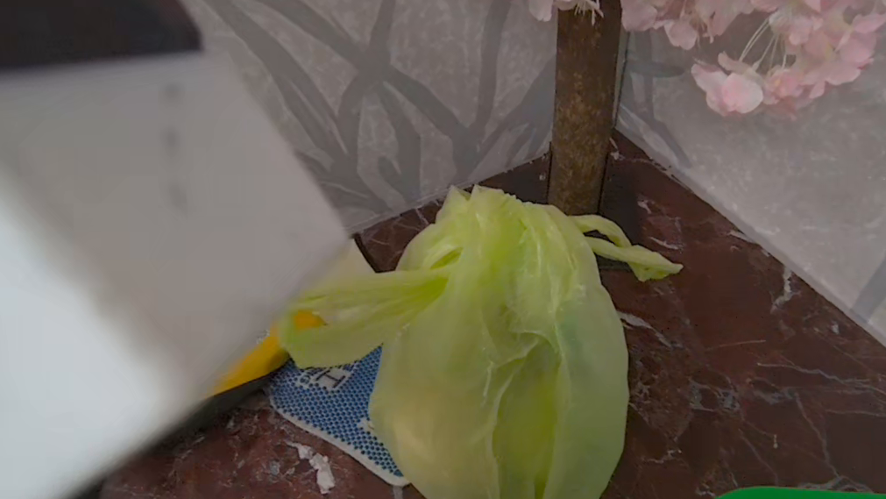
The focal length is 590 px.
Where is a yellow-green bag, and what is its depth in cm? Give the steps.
Pixel: (501, 375)
Edges: (398, 469), (630, 244)
Span in the image = sqrt((630 - 398)**2 + (469 - 244)**2) = 323 px
Real span ~ 21.2 cm
Depth = focal length * real span / span in the image = 590 * 21.2 / 323 = 38.7 cm
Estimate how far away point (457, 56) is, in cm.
63.3
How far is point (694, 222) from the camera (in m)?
0.639
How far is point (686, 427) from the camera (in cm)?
48.1
